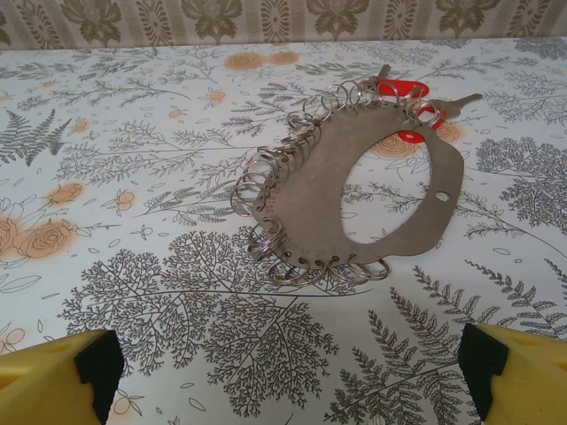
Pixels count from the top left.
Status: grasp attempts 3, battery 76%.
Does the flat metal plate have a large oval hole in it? Yes, it does.
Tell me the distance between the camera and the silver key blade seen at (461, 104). 286 mm from the camera.
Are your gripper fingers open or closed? Open, spread wide apart.
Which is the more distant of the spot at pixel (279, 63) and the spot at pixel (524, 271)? The spot at pixel (279, 63) is deeper.
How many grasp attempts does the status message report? The status message reports 3 grasp attempts.
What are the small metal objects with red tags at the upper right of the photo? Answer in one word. Keys
